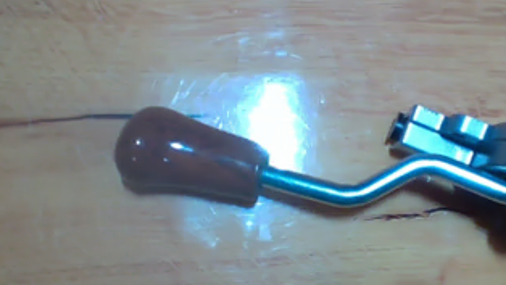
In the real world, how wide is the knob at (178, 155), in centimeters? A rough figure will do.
4
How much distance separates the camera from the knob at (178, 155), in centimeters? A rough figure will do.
36
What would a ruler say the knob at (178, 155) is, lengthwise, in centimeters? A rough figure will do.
7
